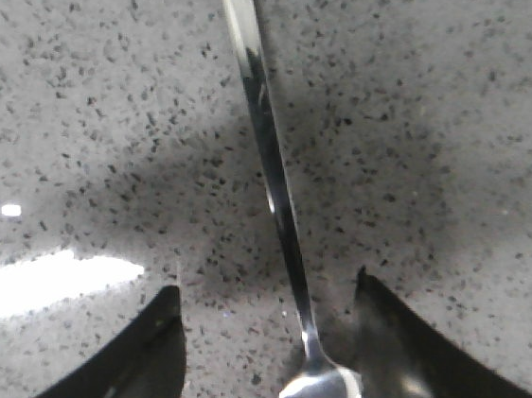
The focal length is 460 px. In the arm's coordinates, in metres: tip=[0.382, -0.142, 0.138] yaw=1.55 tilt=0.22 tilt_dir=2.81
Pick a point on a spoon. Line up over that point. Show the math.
Spoon: pixel (324, 395)
Going straight down, the gripper lands at: (265, 276)
Gap right in the picture ≈ 0.019 m
Gap up in the picture ≈ -0.043 m
Picture right, in the arm's axes = (cos(yaw), sin(yaw)) = (cos(1.55), sin(1.55)) = (0.021, 1.000)
Picture up, in the arm's axes = (-sin(yaw), cos(yaw)) = (-1.000, 0.021)
Move = gap right × picture right + gap up × picture up = 0.019 × (0.021, 1.000) + (-0.043) × (-1.000, 0.021) = (0.043, 0.018) m
Goal = tip + move = (0.382, -0.142) + (0.043, 0.018) = (0.425, -0.124) m
Distance to move = √(0.043² + 0.018²) = 0.047 m
Lined up before the move (within 0.02 m)? 0.047 ≥ 0.02, so no
